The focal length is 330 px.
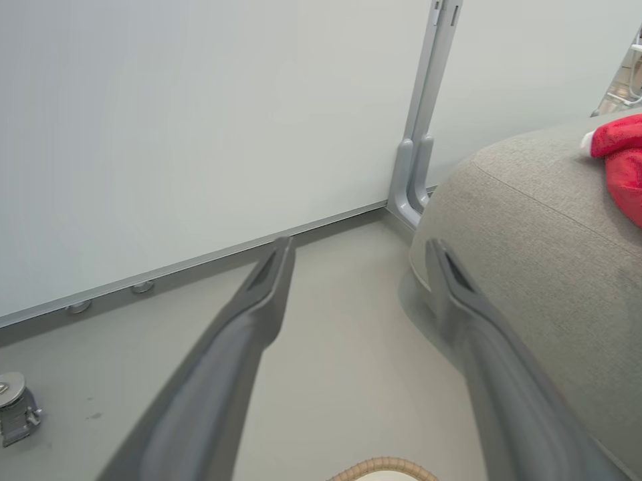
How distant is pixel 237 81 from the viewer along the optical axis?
0.462m

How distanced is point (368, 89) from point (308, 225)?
295 mm

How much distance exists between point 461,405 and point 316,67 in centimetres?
58.1

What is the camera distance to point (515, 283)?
0.386m

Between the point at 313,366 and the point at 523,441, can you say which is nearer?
the point at 523,441

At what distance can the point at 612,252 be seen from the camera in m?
0.310

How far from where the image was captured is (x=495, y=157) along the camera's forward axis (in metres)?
0.437

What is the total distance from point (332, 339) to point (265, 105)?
404 millimetres

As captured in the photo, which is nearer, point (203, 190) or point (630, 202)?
point (630, 202)

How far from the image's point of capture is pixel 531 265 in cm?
36.6

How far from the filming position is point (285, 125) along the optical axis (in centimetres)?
53.9

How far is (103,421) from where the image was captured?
0.465m

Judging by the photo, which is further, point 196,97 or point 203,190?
point 203,190

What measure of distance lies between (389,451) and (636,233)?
0.409 metres

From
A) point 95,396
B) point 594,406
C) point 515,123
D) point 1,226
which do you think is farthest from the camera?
point 515,123

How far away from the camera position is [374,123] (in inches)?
24.94

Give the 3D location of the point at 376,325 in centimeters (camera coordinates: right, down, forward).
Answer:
(10.5, 15.9, 60.5)

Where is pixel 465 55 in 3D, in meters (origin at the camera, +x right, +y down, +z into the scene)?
(0.305, -0.392, 0.647)

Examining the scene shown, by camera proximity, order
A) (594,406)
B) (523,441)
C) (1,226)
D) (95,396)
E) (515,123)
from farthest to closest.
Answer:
(515,123)
(95,396)
(1,226)
(594,406)
(523,441)

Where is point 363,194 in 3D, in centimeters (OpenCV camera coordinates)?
(9.8, -10.6, 74.2)

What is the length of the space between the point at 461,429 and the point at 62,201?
2.095 ft

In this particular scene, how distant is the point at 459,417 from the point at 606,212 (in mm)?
357

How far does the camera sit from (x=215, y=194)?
55.1 cm
